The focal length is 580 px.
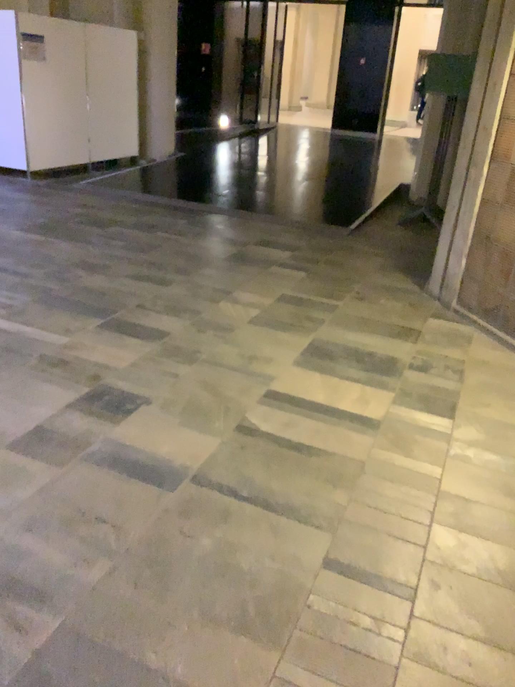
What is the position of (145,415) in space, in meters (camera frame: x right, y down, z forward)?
(-0.51, 0.37, 2.64)

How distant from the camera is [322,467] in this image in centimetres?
240

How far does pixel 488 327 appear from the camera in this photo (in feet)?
12.6

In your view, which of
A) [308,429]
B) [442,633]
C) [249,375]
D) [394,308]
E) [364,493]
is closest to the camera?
[442,633]

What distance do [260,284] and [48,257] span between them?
5.78 feet

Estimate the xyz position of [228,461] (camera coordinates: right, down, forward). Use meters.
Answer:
(-0.12, 0.52, 2.39)

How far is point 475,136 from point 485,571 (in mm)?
2895

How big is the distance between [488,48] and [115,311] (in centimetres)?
295

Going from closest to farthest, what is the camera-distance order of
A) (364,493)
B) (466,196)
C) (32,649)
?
(32,649), (364,493), (466,196)

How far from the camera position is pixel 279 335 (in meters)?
3.60

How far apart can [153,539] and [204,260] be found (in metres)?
3.22

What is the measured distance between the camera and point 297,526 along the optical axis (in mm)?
2072

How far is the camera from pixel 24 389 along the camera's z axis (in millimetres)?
2783

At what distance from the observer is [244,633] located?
5.42 feet

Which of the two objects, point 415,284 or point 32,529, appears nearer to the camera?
point 32,529

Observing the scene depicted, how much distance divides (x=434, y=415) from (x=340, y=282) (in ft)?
6.47

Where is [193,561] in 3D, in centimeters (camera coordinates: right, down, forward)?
(-21, 74, 188)

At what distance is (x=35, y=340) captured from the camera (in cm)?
327

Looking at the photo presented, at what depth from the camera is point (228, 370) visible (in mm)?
3119

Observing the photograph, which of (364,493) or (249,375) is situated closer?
(364,493)

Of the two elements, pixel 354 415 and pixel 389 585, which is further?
pixel 354 415

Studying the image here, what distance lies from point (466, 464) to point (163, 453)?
4.28 ft

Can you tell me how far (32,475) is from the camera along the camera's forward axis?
2205 mm
